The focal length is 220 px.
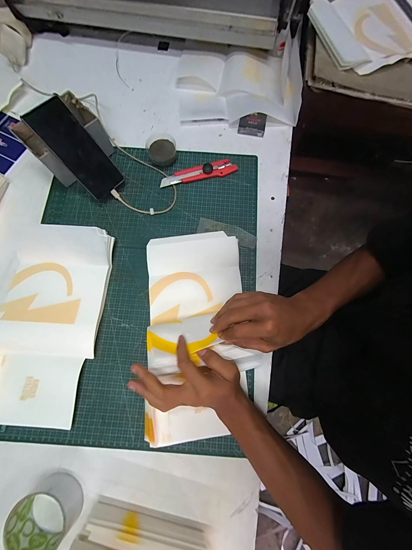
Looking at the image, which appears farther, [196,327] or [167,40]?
[167,40]

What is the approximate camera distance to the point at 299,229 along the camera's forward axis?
1180 millimetres

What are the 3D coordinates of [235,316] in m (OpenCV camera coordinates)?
(0.041, 0.058, 0.300)

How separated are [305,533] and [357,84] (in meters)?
0.77

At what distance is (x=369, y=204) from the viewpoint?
49.04 inches

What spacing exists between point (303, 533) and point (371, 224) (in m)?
1.36

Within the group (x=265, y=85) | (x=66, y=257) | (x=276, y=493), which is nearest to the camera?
(x=276, y=493)

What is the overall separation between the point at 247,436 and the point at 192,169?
505 millimetres

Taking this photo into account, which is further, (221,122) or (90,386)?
(221,122)

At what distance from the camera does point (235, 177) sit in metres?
0.49

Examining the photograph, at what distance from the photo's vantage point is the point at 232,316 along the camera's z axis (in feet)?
0.99

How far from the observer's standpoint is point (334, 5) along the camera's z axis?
46.9 cm

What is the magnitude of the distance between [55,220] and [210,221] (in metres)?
0.33

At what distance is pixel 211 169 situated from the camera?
1.565 ft

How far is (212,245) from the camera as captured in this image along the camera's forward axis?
1.398 feet

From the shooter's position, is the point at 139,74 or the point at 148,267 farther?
the point at 139,74

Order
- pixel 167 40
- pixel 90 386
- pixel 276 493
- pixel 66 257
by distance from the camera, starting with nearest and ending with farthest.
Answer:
pixel 276 493, pixel 90 386, pixel 66 257, pixel 167 40

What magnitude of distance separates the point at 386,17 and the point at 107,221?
0.75 m

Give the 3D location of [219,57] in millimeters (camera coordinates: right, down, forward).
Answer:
(35, -569, 586)

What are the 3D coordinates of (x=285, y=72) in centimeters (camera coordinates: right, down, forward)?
(20.4, -51.7, 56.7)

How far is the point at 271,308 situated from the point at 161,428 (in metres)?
0.27

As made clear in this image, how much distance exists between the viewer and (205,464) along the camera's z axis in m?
0.35

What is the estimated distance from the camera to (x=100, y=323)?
0.41m
